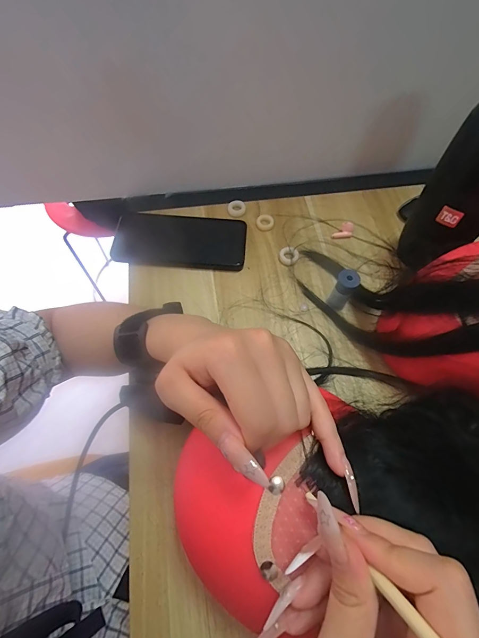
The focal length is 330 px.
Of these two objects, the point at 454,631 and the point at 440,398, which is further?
the point at 440,398

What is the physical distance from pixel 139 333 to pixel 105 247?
28.13 inches

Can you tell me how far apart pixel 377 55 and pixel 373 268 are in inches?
9.45

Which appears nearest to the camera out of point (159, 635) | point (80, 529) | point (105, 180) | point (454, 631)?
point (454, 631)

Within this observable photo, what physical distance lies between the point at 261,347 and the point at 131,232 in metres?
0.306

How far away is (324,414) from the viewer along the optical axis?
0.195m

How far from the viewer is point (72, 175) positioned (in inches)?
16.80

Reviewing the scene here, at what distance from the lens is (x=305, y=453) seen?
0.629ft

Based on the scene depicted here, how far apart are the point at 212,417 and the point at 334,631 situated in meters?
0.102

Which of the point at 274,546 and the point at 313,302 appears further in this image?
the point at 313,302

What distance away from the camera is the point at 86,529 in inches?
15.21

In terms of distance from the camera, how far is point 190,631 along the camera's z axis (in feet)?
0.801

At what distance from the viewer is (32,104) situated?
0.300m

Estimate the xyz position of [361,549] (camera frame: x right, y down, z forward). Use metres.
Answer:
(0.053, 0.101, 0.143)

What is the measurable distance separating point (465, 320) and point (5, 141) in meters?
0.480

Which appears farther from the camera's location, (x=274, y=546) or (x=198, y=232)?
(x=198, y=232)

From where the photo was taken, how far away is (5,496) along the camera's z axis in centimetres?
24.9

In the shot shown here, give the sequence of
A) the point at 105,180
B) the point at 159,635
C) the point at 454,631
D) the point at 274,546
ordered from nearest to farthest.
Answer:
the point at 454,631 → the point at 274,546 → the point at 159,635 → the point at 105,180

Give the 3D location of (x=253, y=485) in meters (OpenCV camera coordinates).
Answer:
(0.008, 0.095, 0.187)

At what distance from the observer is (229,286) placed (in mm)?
388

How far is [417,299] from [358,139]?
0.276 meters

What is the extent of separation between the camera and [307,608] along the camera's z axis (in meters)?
0.157

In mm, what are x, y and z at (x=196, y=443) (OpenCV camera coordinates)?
(-32, 93, 244)
